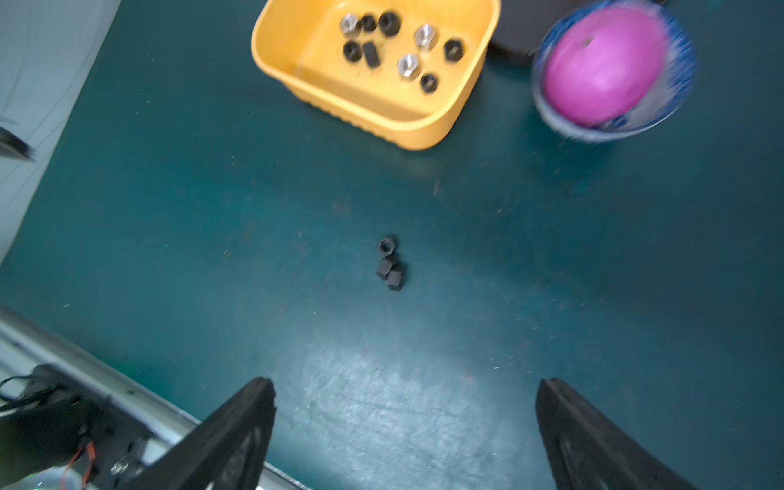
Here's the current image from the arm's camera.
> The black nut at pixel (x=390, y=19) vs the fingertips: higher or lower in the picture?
Higher
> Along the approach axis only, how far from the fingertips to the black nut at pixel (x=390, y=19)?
35.3 cm
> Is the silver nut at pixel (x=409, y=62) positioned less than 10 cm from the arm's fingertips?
Nope
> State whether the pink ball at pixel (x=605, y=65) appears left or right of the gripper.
Right
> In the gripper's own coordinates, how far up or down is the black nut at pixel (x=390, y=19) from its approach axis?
16.4 cm up
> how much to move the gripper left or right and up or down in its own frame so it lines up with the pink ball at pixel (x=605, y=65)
15.7 cm to the right, 10.6 cm up
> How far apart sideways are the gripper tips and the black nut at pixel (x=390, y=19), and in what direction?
1.3 cm to the left
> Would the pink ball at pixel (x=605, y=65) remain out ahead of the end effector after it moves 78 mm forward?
Yep
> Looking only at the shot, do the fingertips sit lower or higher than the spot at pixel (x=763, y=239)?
Lower
